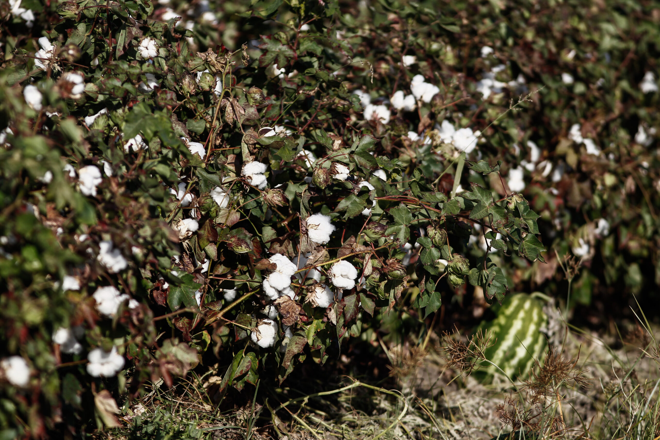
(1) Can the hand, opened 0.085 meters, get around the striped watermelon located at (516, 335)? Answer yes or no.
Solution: No.
